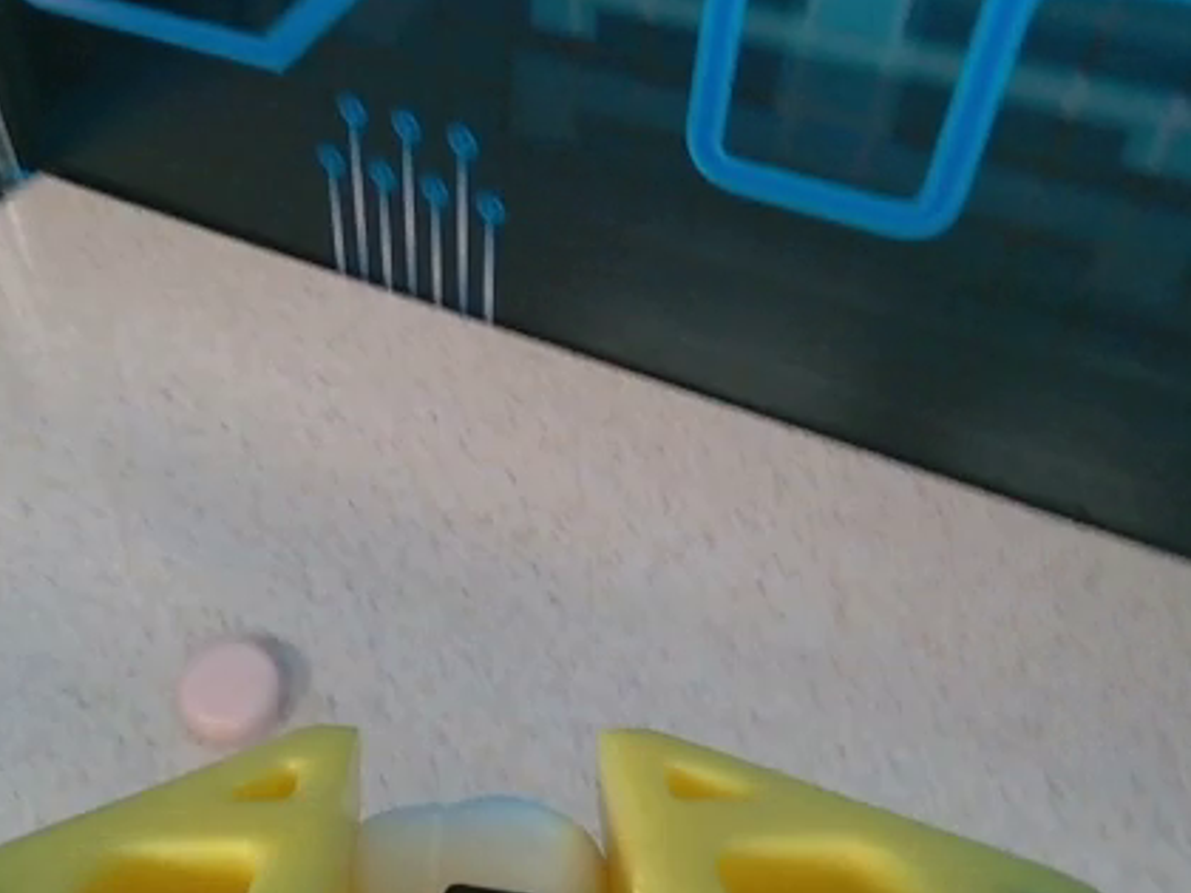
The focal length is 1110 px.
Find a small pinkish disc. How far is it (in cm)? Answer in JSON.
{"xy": [233, 690], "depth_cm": 50.2}
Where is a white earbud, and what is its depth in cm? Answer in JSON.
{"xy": [472, 891], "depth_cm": 8.6}
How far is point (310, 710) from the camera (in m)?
0.514
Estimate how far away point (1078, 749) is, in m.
0.493
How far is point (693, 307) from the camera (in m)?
0.624
